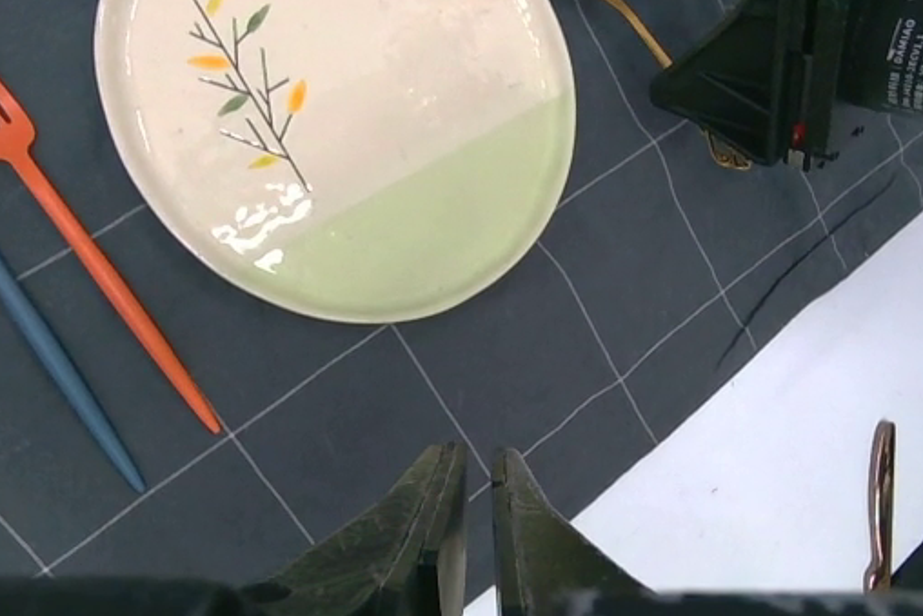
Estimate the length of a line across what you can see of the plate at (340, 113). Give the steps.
Actual size: about 20.6 cm
Opposite edges: (111, 129), (573, 129)
Apparent size = 573 - 111 = 462 px
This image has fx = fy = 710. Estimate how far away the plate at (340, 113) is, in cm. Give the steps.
Distance from the camera = focal length * actual size / apparent size = 710 * 20.6 / 462 = 31.7 cm
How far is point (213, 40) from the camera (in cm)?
29.3
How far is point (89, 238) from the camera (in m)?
0.281
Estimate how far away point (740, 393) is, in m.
0.421
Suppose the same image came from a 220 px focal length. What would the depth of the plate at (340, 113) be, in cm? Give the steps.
Distance from the camera = focal length * actual size / apparent size = 220 * 20.6 / 462 = 9.8 cm
